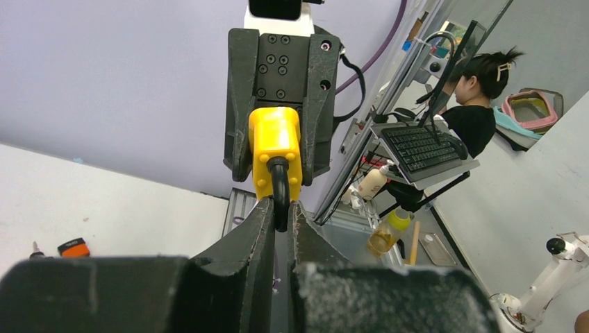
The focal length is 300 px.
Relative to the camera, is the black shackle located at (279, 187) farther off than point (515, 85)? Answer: nope
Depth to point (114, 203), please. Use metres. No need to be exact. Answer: about 0.76 metres
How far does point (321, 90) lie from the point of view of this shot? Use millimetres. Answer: about 202 millimetres
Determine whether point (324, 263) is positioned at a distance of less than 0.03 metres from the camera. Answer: nope
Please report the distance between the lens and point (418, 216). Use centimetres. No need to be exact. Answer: about 277 centimetres
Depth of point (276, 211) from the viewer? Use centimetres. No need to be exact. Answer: about 13 centimetres
